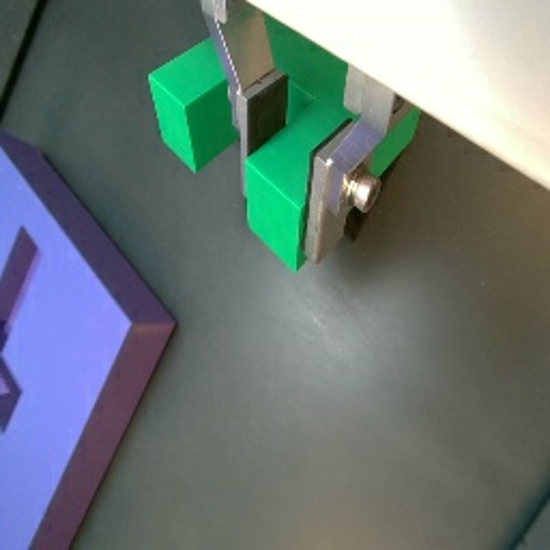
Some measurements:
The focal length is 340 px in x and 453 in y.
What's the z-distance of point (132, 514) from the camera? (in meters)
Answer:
The distance from the camera to point (132, 514) is 0.281m.
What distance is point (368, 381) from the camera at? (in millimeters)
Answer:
Measured from the camera, point (368, 381) is 220mm away.
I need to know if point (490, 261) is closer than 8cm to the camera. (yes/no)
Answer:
no
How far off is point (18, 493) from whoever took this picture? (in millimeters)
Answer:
Point (18, 493) appears at a camera distance of 256mm.
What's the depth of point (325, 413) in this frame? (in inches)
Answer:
The camera is separated from point (325, 413) by 9.0in.
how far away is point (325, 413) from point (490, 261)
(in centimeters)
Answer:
Taking depth into account, point (490, 261) and point (325, 413) are 12.5cm apart.
